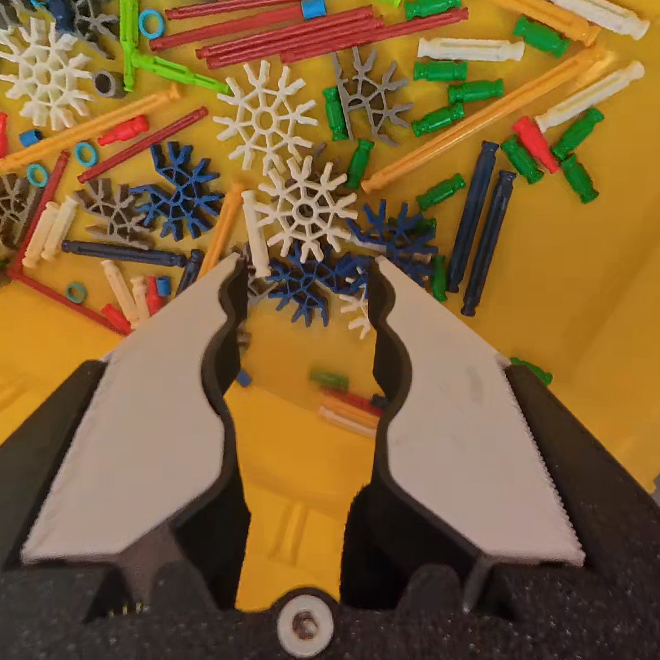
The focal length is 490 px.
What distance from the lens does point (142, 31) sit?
0.169 metres

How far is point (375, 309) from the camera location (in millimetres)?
132

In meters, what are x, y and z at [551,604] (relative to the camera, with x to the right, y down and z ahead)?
(0.026, 0.032, 0.060)

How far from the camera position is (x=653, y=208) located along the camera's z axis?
0.572ft

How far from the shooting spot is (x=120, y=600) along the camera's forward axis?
62 mm

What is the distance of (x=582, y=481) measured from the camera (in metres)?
0.075

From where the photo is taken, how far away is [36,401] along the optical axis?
0.179 metres

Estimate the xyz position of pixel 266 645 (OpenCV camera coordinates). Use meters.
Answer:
(-0.007, 0.032, 0.051)

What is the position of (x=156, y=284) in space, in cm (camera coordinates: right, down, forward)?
(-7.6, -2.1, 20.9)

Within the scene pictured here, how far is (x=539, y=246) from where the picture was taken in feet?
0.607

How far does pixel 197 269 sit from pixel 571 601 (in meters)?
0.174

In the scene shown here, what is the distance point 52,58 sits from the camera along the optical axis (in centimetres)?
17.4

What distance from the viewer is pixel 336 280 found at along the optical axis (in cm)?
19.3
